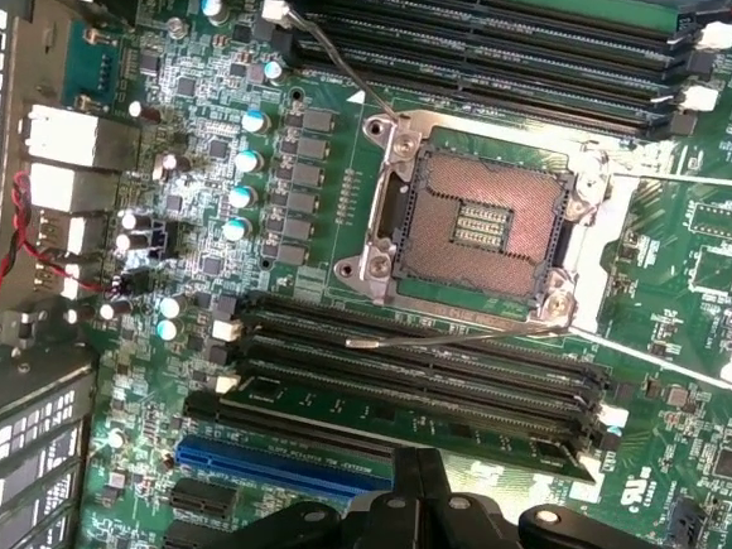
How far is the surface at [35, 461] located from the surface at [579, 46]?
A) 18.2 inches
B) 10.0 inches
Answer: B
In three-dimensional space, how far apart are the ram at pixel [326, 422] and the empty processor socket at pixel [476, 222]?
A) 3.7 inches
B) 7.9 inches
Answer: A
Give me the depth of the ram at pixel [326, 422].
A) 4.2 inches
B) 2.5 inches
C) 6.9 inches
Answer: C
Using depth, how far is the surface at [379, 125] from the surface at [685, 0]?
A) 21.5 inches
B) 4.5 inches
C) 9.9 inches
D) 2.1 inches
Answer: B
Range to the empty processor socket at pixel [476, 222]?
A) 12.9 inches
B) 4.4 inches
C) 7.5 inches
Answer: C
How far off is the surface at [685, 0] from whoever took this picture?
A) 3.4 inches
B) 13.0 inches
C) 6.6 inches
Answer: C
